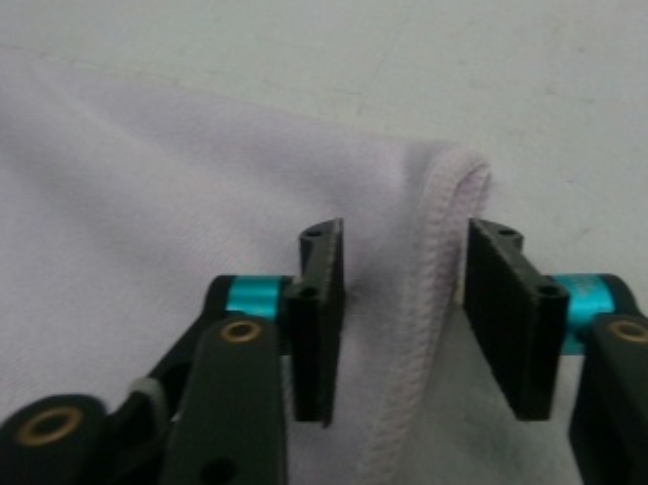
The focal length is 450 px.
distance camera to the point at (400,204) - 103 millimetres
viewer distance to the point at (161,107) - 156 millimetres
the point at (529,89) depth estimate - 137 millimetres
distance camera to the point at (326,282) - 76 millimetres
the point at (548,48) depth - 144 millimetres
